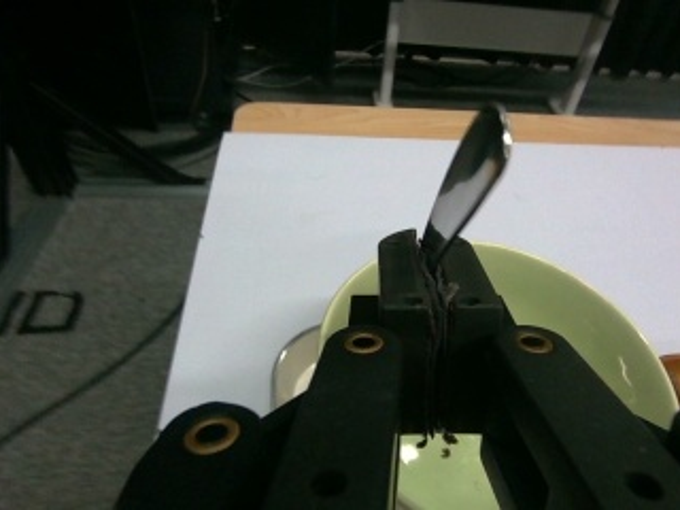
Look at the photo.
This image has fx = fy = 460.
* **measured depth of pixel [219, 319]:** 9.7 in
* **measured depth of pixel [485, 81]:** 73.5 in
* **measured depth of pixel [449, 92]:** 69.9 in
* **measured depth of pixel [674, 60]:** 78.0 in
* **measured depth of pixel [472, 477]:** 7.4 in
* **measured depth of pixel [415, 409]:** 3.2 in
